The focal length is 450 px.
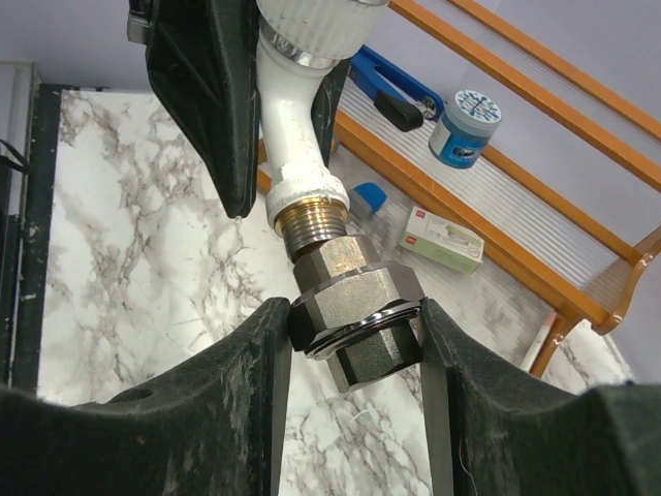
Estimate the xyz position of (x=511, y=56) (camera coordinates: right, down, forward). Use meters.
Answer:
(0.191, -0.202, 0.454)

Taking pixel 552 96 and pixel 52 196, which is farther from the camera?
pixel 52 196

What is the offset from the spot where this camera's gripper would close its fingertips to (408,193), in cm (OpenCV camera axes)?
(11.2, -10.3, 53.0)

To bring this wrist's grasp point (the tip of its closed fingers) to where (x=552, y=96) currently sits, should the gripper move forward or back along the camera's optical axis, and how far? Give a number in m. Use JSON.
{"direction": "forward", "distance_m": 0.253}

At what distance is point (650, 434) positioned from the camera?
30mm

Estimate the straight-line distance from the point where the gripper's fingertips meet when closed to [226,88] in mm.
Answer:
85

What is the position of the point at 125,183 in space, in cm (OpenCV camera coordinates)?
(-26.2, -8.3, 60.1)

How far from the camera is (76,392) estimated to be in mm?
447

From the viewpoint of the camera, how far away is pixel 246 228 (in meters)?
0.600

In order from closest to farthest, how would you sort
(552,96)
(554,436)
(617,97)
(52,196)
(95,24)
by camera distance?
(554,436) < (552,96) < (617,97) < (52,196) < (95,24)

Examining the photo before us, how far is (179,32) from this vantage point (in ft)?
0.568

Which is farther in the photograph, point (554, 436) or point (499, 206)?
point (499, 206)

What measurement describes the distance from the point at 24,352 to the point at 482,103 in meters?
0.542

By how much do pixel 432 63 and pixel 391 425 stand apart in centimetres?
50.6

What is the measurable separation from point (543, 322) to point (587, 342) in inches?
3.48

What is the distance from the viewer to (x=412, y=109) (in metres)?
0.536

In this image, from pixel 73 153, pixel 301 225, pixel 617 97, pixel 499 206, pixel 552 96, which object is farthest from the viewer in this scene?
pixel 73 153

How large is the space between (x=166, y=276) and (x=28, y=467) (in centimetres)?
52.0

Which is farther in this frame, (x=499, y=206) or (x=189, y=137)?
(x=499, y=206)

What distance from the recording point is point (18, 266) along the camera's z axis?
0.513 meters

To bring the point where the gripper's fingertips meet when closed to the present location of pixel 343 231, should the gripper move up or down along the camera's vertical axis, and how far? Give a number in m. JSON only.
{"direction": "up", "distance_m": 0.025}

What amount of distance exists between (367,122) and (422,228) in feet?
0.521

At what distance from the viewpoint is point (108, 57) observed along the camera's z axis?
2.300 ft

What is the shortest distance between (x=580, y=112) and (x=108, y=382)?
54.0 centimetres

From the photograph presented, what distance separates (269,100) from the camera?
157mm

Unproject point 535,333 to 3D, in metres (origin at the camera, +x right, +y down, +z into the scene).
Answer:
(0.287, 0.119, 0.600)

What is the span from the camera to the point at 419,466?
469 mm
